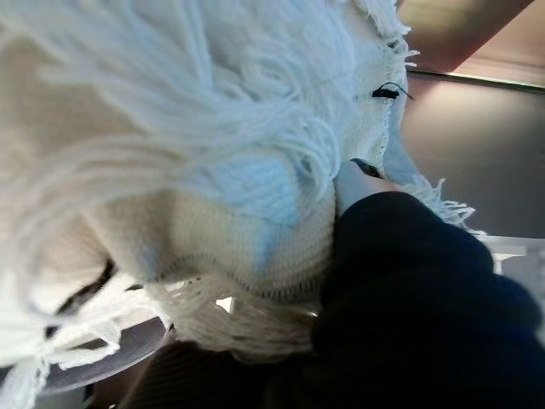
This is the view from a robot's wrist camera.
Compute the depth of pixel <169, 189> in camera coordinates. Roughly 6.6 centimetres.
